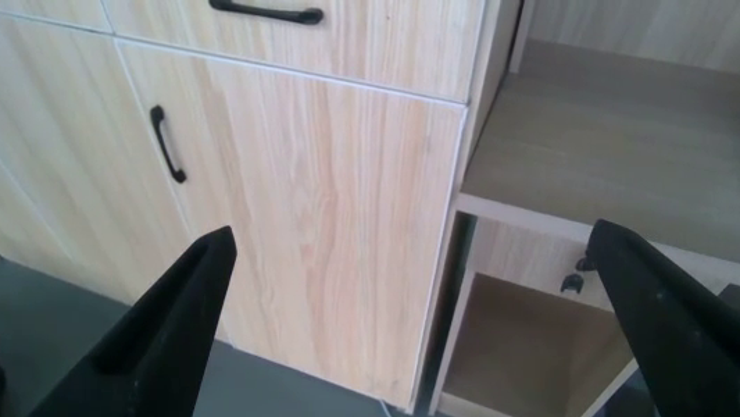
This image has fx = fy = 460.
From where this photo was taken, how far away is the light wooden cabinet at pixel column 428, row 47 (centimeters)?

43.1 centimeters

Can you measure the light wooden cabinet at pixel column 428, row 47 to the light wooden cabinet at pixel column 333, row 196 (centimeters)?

23.8 centimeters

